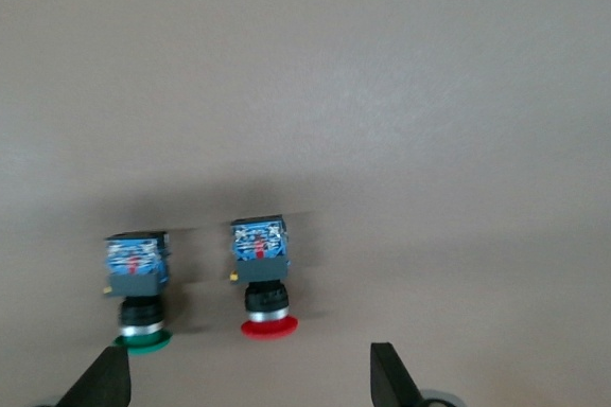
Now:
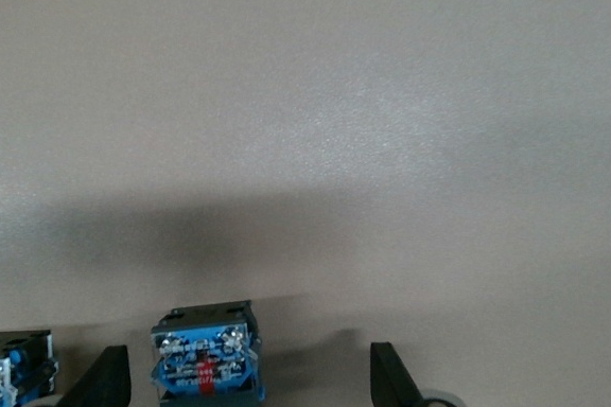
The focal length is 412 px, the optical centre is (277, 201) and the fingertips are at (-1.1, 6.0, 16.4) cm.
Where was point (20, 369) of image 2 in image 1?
[158, 247]
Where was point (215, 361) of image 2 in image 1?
[264, 240]
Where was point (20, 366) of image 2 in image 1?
[158, 245]
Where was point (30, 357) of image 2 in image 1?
[160, 242]
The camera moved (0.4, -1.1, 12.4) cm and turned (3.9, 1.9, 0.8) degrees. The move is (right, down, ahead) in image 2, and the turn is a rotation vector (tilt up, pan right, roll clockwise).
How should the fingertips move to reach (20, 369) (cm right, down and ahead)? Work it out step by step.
In image 1: (158, 247)
Lens distortion: small
Without the rotation = (158, 247) rotated by (-3.9, -1.9, -0.8) degrees = (143, 278)
Shift in x = 143 - 20 = 123 px
Pixels from centre = 143 - 277 = -134 px
Depth = (focal length * move right - pixels from centre * move ahead) / shift = (412 * 0.4 - (-134) * 12.4) / 123 = (164.8 - (-1661.6)) / 123 = 1826.4 / 123 = 14.8 cm
Right of the camera = (x - centre x) * depth / focal length = (20 - 277) * 14.8 / 412 = -9.2 cm
Down from the camera = (y - centre y) * depth / focal length = (369 - 201) * 14.8 / 412 = 6.0 cm
From the fingertips = (right, down, depth) - fingertips = (-9.2, 6.0, 14.8) - (-1.1, 6.0, 16.4) = (-8.1, 0.0, -1.6) cm
Is that point where the fingertips would close? no
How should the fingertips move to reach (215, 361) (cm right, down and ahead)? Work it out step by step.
In image 1: (264, 240)
Lens distortion: small
Without the rotation = (264, 240) rotated by (-3.9, -1.9, -0.8) degrees = (251, 269)
Shift in y = 269 - 361 = -92 px
Pixels from centre = 269 - 201 = 68 px
Depth = (focal length * move down - pixels from centre * move ahead) / shift = (412 * (-1.1) - 68 * 12.4) / (-92) = (-453.2 - 843.2) / (-92) = -1296.4 / (-92) = 14.1 cm
Right of the camera = (x - centre x) * depth / focal length = (215 - 277) * 14.1 / 412 = -2.1 cm
Down from the camera = (y - centre y) * depth / focal length = (361 - 201) * 14.1 / 412 = 5.5 cm
From the fingertips = (right, down, depth) - fingertips = (-2.1, 5.5, 14.1) - (-1.1, 6.0, 16.4) = (-1.0, -0.5, -2.3) cm
Is that point where the fingertips would close? yes
